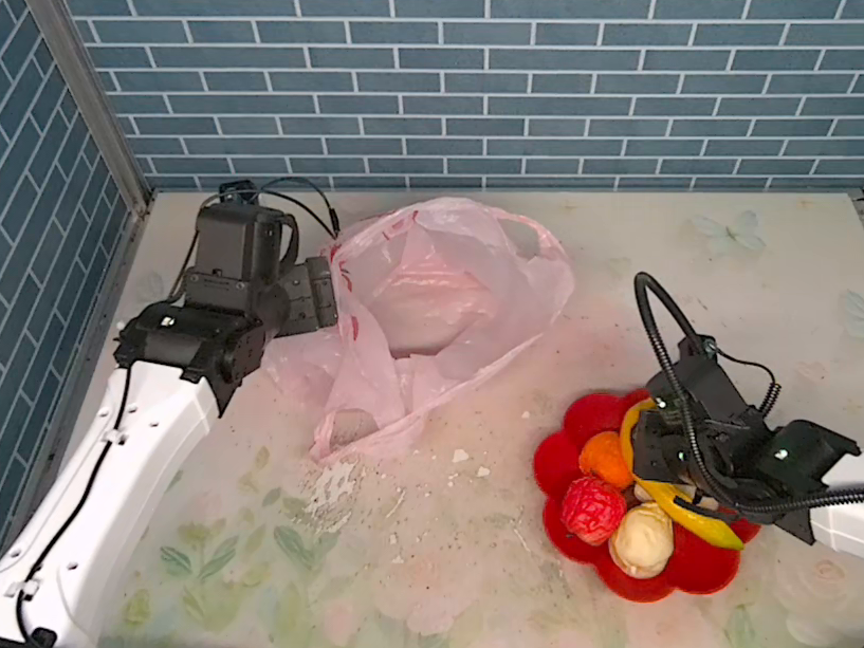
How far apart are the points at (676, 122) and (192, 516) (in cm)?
84.8
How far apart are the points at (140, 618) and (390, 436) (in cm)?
32.9
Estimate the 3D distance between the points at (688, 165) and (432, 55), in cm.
44.8
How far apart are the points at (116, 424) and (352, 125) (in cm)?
75.0
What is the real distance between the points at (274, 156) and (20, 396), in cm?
48.5
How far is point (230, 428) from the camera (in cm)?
97.2
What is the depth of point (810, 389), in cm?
102.5
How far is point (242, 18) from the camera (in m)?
1.032
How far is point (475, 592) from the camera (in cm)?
85.4
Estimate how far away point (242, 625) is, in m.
0.828
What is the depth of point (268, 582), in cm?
85.7
